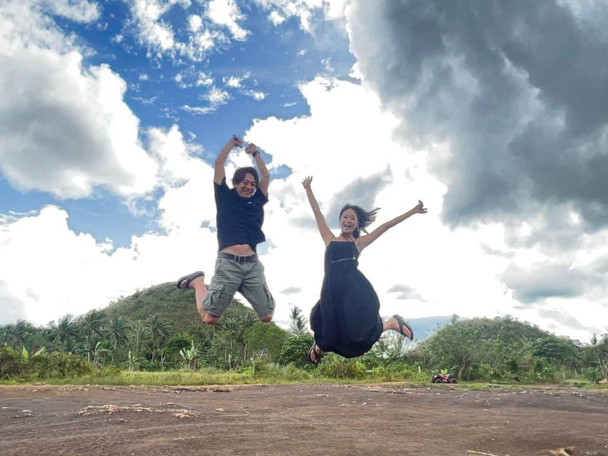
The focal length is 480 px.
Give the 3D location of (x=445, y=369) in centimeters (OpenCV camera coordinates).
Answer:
(1869, 1872, 6299)

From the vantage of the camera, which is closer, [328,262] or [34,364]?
[328,262]

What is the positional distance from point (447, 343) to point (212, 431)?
166 feet

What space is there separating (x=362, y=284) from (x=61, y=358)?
48920mm

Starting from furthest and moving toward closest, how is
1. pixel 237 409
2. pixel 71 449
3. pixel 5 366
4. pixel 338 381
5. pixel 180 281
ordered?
1. pixel 338 381
2. pixel 5 366
3. pixel 237 409
4. pixel 71 449
5. pixel 180 281

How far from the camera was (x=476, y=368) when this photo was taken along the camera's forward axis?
6565 centimetres

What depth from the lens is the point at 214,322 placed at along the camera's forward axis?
318 cm

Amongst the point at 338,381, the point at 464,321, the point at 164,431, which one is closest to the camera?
the point at 164,431

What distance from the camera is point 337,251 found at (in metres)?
3.53

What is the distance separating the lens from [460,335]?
211 ft

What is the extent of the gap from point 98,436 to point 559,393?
42091 mm

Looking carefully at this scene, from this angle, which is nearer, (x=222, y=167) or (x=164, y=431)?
(x=222, y=167)

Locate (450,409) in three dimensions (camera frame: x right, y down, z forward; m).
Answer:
(9.43, 11.69, 30.76)

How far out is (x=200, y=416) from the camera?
22.8 metres

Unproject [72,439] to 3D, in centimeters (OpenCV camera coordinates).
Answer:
(-782, 717, 1603)

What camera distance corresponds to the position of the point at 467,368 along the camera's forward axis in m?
64.4

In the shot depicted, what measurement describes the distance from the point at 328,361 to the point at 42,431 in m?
21.3

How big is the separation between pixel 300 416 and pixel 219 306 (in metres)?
23.7

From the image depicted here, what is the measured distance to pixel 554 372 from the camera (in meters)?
72.4

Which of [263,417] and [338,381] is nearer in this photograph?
[263,417]

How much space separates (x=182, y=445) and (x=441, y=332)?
2256 inches

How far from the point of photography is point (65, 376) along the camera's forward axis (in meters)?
43.0

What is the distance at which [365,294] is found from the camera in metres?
3.59
